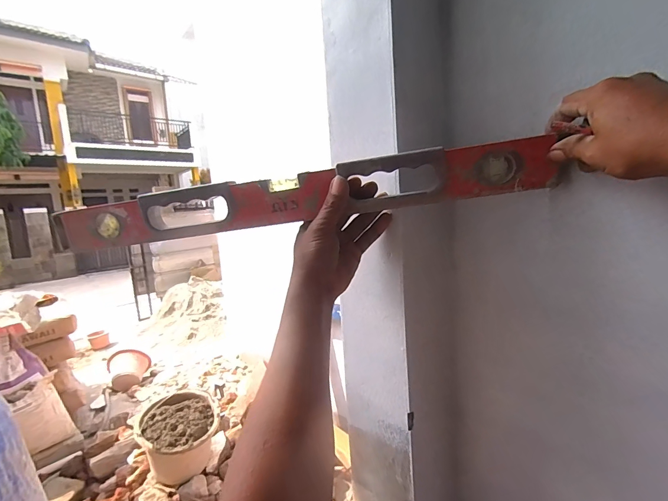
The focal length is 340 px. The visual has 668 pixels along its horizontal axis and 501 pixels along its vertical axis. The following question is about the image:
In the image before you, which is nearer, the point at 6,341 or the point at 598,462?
the point at 598,462

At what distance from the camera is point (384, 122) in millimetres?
392

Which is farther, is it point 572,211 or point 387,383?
point 387,383

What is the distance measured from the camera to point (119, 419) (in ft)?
5.106

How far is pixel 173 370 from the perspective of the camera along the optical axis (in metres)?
2.234

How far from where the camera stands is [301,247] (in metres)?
0.364

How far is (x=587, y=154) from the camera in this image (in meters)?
0.283

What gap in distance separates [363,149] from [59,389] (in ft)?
5.978

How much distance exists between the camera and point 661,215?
300 mm

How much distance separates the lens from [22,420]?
1274 mm

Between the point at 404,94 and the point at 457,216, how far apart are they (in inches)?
6.49

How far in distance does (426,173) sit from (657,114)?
7.30 inches

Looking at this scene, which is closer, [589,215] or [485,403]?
[589,215]

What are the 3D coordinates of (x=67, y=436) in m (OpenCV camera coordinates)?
(-1.132, 0.788, 1.429)

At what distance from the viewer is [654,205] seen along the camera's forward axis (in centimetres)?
30.2

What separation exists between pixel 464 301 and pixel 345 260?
0.183 meters

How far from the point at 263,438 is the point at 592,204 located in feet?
1.245

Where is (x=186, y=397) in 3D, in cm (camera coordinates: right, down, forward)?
(-55.2, 55.3, 126.4)

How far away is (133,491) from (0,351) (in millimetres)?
753

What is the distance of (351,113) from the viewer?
43.2 centimetres

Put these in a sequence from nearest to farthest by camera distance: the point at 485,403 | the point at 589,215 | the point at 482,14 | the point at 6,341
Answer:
the point at 589,215 < the point at 482,14 < the point at 485,403 < the point at 6,341

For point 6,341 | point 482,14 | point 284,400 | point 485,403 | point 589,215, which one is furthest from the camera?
point 6,341

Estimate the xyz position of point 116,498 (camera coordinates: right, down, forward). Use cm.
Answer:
(-72.9, 82.9, 112.6)
